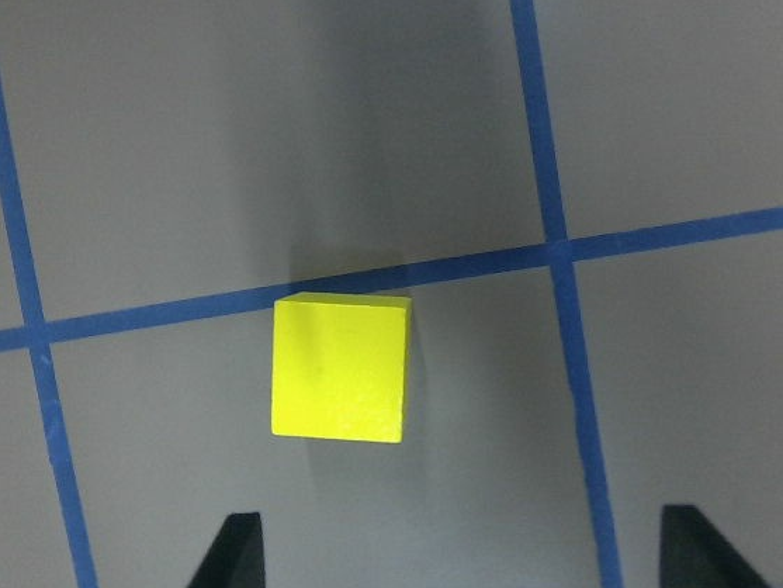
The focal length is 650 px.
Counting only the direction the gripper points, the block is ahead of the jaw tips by 8.6 cm.
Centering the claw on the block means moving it 3.8 cm to the left and 2.8 cm up.
